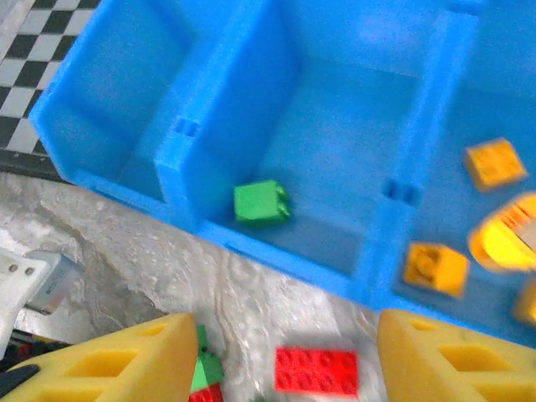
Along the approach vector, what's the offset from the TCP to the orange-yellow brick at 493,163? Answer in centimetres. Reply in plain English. About 18.9 centimetres along the axis.
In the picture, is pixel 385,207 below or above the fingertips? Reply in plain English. Pixel 385,207 appears above the fingertips in the picture.
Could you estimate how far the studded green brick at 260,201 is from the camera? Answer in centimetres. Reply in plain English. The studded green brick at 260,201 sits about 29.9 centimetres away.
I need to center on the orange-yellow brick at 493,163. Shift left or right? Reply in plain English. For the orange-yellow brick at 493,163, it's right.
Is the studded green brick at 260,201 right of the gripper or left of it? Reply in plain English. Easy: left.
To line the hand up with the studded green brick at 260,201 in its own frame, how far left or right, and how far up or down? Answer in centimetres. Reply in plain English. In gripper coordinates, pointing the fingers straight at the studded green brick at 260,201 calls for a shift of 2.1 centimetres to the left and 5.9 centimetres down.
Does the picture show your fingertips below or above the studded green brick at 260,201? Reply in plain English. In the picture, the fingertips are below the studded green brick at 260,201.
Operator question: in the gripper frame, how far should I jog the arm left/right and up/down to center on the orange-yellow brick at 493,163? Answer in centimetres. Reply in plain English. To line the gripper up with the orange-yellow brick at 493,163 in its own frame, it should move 16.7 centimetres to the right and 2.1 centimetres down.
